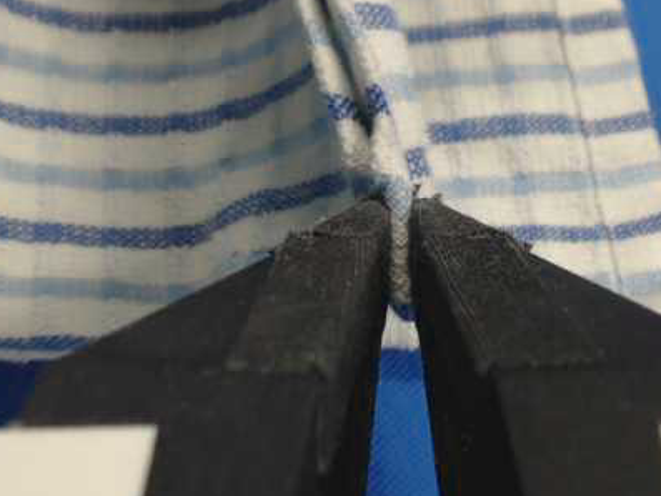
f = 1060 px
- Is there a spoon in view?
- No, no spoon.
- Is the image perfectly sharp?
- No, it's somewhat blurry.
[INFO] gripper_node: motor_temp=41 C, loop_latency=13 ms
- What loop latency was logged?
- The logged loop latency was 13 ms.
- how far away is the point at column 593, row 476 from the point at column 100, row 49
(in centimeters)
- About 18.6cm.
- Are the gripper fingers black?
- Yes, the gripper fingers are black.
